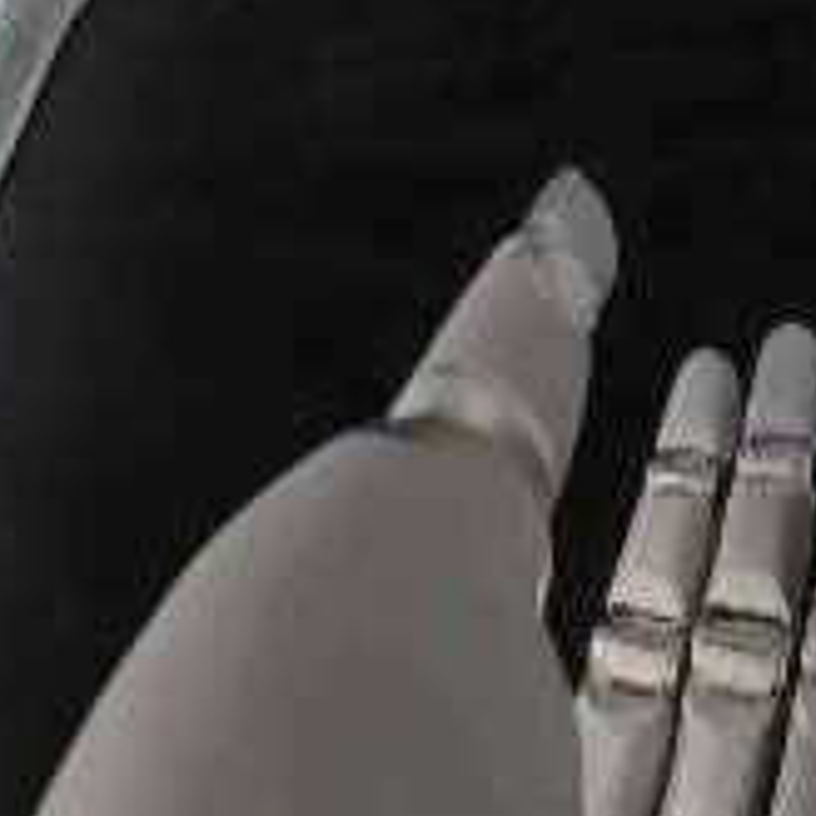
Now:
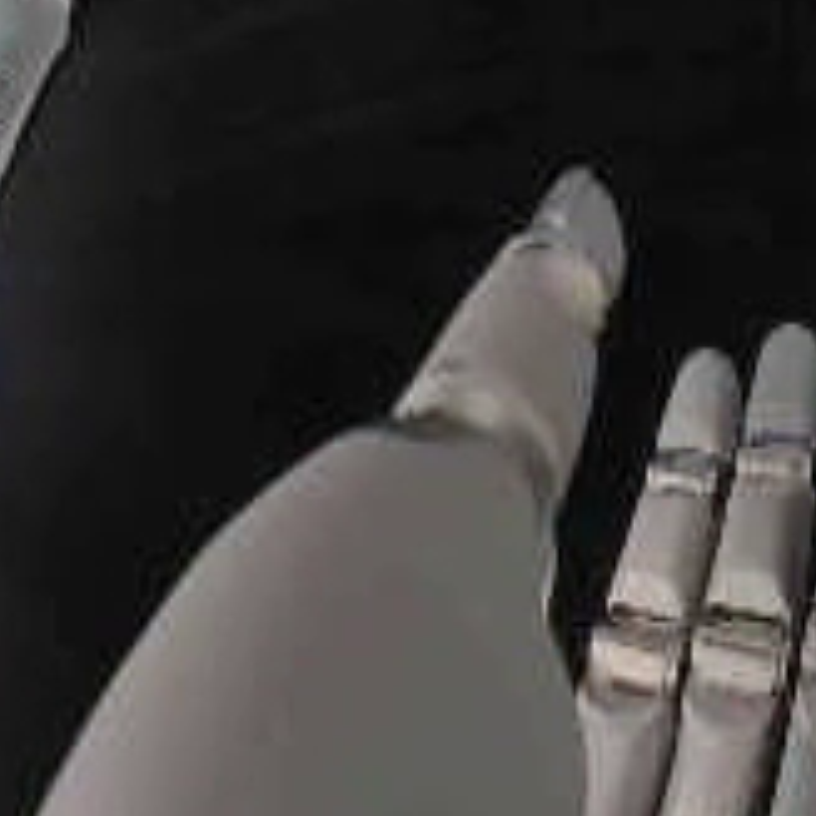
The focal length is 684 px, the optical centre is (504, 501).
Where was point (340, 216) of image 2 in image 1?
[363, 179]
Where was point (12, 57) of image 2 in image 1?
[33, 11]
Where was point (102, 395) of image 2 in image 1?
[123, 347]
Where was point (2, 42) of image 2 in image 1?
out of view
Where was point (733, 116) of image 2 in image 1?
[750, 99]
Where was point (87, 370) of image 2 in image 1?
[108, 323]
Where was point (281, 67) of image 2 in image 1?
[304, 30]
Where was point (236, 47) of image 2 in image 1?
[259, 8]
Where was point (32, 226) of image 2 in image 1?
[52, 179]
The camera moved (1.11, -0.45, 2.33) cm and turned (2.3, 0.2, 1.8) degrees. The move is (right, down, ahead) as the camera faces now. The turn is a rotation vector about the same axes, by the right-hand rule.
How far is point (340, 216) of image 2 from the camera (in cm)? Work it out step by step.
Same point in image 1: (363, 179)
Lens distortion: too large to triangulate
Depth ~ 75.1 cm
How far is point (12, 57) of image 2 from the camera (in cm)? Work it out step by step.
Same point in image 1: (33, 11)
Lens distortion: too large to triangulate
Depth ~ 114.4 cm
